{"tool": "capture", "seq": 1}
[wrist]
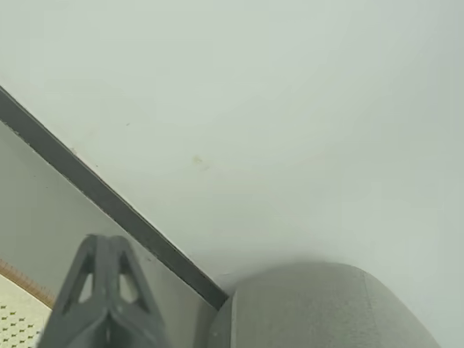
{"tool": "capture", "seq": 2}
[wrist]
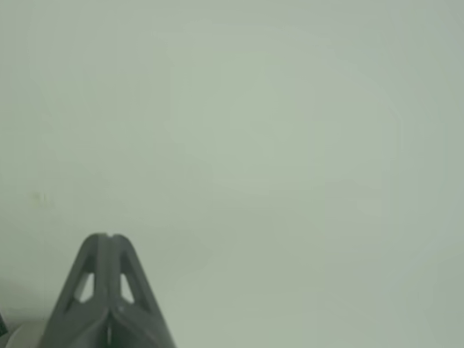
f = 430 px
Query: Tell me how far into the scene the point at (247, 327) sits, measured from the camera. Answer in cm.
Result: It's roughly 78.8 cm from the lens.
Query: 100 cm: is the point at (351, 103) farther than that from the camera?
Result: Nope.
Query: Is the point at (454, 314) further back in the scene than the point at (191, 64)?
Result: Yep.
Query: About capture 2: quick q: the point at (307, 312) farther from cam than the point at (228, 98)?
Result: Yep.
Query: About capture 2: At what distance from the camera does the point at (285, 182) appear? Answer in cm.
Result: I'd say 67.1 cm.
